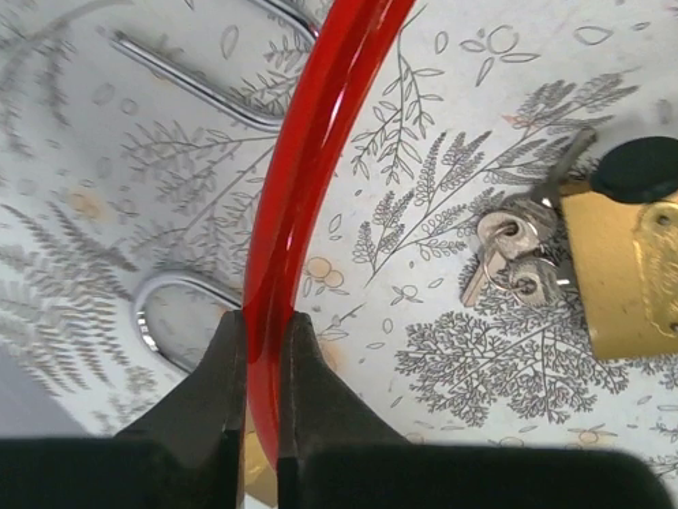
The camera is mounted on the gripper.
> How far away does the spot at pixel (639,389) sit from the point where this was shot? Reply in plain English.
In camera coordinates, the spot at pixel (639,389) has a depth of 23.5 centimetres.
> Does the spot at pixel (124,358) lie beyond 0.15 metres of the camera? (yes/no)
yes
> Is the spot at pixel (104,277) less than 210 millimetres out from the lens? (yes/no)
no
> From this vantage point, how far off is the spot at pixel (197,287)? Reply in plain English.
The z-distance from the camera to the spot at pixel (197,287) is 25.4 centimetres.
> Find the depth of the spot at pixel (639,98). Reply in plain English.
The distance from the camera to the spot at pixel (639,98) is 18.1 centimetres.
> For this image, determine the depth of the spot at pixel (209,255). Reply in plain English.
The depth of the spot at pixel (209,255) is 24.6 centimetres.
